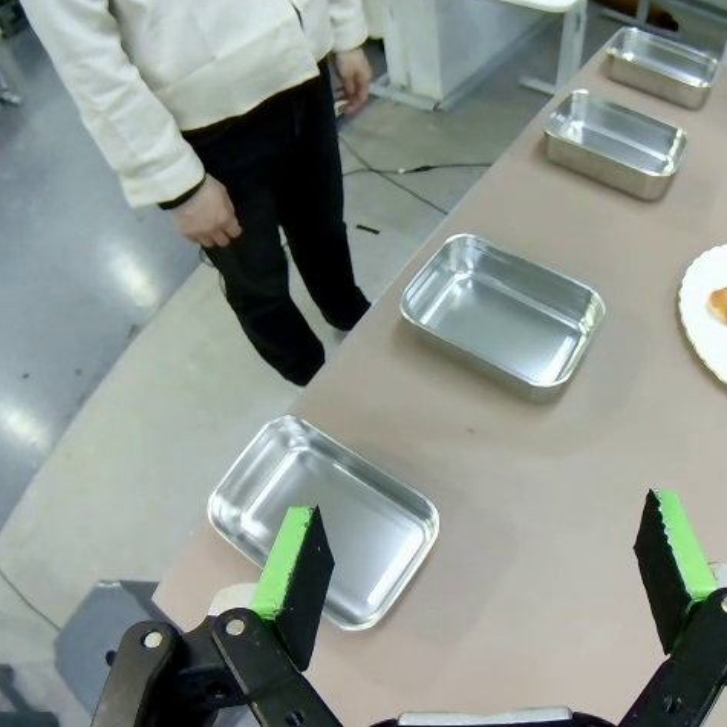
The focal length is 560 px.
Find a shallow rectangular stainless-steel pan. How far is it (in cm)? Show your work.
Position in the image: (511, 317)
Edges: (420, 271), (582, 355)
Span in pixels = √((582 − 420)² + (355 − 271)²) = 182 px
True span ≈ 18.6 cm
Distance from the camera = focal length × true span / span in pixels = 560 × 18.6 / 182 = 57.2 cm
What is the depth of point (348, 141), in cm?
210.2
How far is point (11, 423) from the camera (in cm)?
158.2
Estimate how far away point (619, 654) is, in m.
0.42
